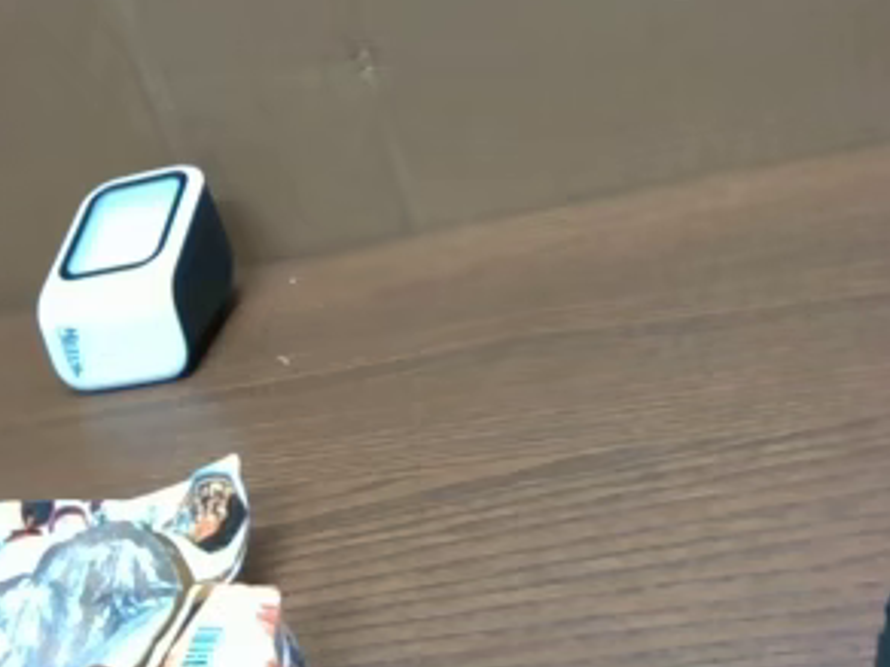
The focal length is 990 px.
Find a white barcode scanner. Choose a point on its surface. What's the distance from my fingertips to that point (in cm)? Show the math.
Where the fingertips would meet: at (409, 627), depth ~ 9.5 cm
White barcode scanner: at (132, 309), depth ~ 55.5 cm
Forward = object depth - fingertip depth = 55.5 - 9.5 = 46.0 cm
Right of the fingertips ~ -15.7 cm
Down from the fingertips ~ -0.9 cm
Straight-line distance = sqrt(forward**2 + right**2 + down**2) = sqrt(46.0**2 + (-15.7)**2 + (-0.9)**2) = 48.6 cm
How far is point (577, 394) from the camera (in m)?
0.45
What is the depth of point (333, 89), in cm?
63.2
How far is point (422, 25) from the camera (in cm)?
60.2
